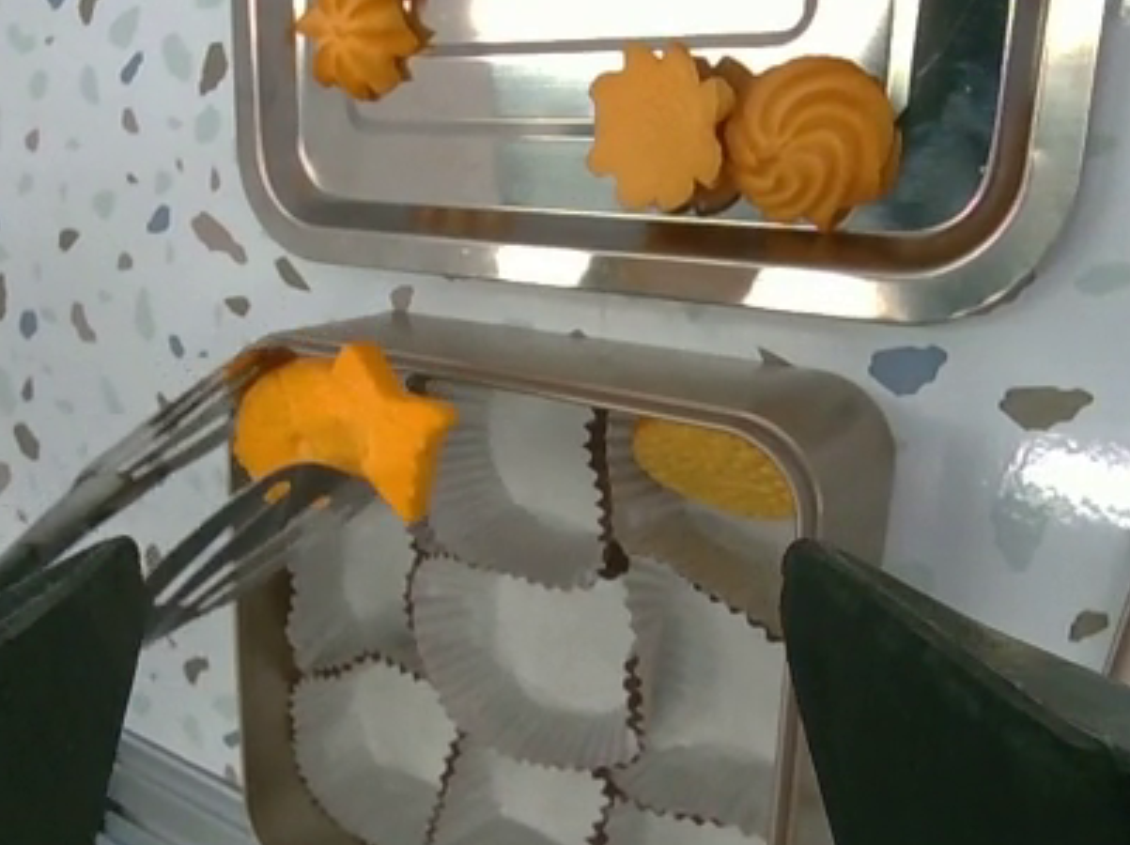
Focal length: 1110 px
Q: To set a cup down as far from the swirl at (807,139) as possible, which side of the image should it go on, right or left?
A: Left.
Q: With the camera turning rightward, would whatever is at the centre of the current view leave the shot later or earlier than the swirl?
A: Earlier.
